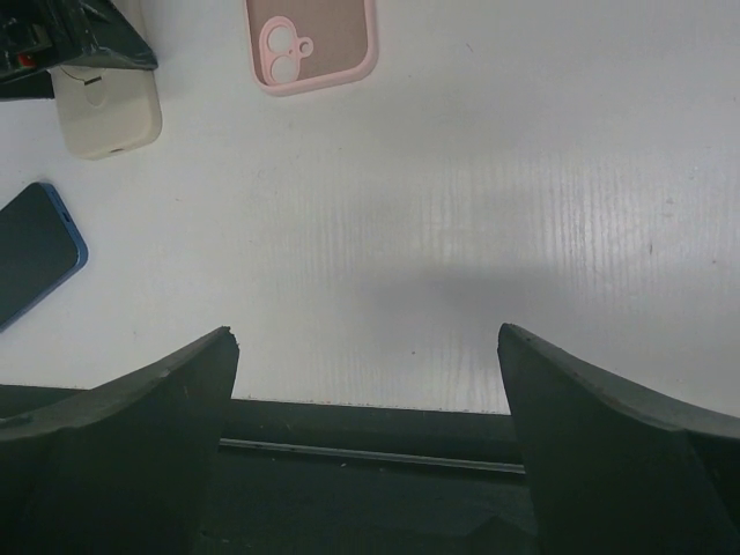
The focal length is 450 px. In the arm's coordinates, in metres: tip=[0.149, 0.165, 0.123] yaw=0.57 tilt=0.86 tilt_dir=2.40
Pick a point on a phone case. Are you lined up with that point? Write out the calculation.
Phone case: at (312, 45)
Where the gripper would land if lowered straight down: (427, 302)
Gap right in the picture ≈ -0.065 m
Gap up in the picture ≈ 0.147 m
Picture right, in the arm's axes = (cos(yaw), sin(yaw)) = (cos(0.57), sin(0.57)) = (0.842, 0.540)
Picture up, in the arm's axes = (-sin(yaw), cos(yaw)) = (-0.540, 0.842)
Move = gap right * picture right + gap up * picture up = -0.065 * (0.842, 0.540) + 0.147 * (-0.540, 0.842) = (-0.134, 0.089) m
Target = tip + move = (0.149, 0.165) + (-0.134, 0.089) = (0.015, 0.254) m
Length of the move = sqrt((-0.134)^2 + 0.089^2) = 0.161 m
Lined up (within 0.02 m)? 0.161 >= 0.02, so no
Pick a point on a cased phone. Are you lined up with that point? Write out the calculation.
Cased phone: at (109, 110)
Where the gripper would land if lowered straight down: (427, 302)
Gap right in the picture ≈ -0.213 m
Gap up in the picture ≈ 0.124 m
Picture right, in the arm's axes = (cos(yaw), sin(yaw)) = (cos(0.57), sin(0.57)) = (0.842, 0.540)
Picture up, in the arm's axes = (-sin(yaw), cos(yaw)) = (-0.540, 0.842)
Move = gap right * picture right + gap up * picture up = -0.213 * (0.842, 0.540) + 0.124 * (-0.540, 0.842) = (-0.246, -0.011) m
Target = tip + move = (0.149, 0.165) + (-0.246, -0.011) = (-0.097, 0.154) m
Length of the move = sqrt((-0.246)^2 + (-0.011)^2) = 0.246 m
Lined up (within 0.02 m)? 0.246 >= 0.02, so no
